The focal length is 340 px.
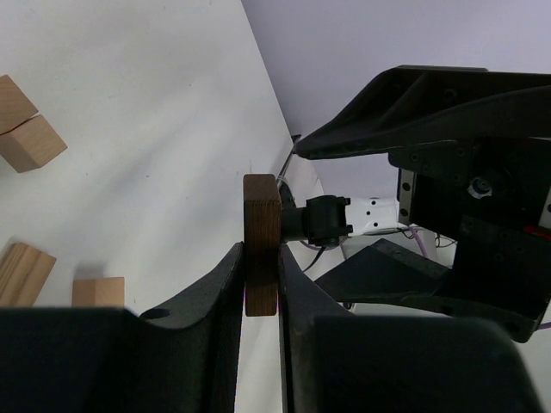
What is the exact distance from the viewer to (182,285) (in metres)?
0.414

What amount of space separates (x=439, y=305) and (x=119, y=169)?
314 mm

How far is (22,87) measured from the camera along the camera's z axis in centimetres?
27.1

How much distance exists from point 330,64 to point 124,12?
0.448 m

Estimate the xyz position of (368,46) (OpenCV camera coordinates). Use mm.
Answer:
(189, -323, 668)

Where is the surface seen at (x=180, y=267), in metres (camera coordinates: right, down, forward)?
(-0.115, 0.072, 0.413)

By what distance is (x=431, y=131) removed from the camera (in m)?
0.145

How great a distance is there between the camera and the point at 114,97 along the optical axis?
353 millimetres

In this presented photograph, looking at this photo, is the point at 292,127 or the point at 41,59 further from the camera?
the point at 292,127

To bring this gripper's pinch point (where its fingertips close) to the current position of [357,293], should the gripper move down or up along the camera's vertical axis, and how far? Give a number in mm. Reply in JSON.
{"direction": "down", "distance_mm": 32}

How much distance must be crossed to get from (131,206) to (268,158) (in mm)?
357

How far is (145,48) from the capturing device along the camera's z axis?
0.399m

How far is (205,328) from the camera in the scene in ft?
0.209

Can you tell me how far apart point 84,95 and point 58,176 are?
0.289 feet

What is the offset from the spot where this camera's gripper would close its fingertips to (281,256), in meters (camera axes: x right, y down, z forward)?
(0.008, 0.000, -0.026)

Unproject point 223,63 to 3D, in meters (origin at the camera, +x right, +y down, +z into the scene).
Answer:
(-0.085, -0.241, 0.557)

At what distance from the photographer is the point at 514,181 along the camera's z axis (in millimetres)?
179

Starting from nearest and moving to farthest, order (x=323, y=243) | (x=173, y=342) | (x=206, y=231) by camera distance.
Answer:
1. (x=173, y=342)
2. (x=206, y=231)
3. (x=323, y=243)

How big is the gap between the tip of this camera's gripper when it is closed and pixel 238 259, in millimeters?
29

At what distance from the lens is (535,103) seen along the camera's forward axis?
13.0 centimetres

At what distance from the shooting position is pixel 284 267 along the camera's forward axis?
4.38 inches

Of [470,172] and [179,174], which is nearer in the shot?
[470,172]

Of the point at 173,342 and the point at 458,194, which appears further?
the point at 458,194

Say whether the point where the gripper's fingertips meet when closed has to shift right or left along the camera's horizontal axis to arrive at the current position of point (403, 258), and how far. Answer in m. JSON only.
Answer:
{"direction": "right", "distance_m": 0.090}

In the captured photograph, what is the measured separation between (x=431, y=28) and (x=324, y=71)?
0.708ft

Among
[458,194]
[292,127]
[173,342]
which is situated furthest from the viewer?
[292,127]

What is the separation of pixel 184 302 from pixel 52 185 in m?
0.265
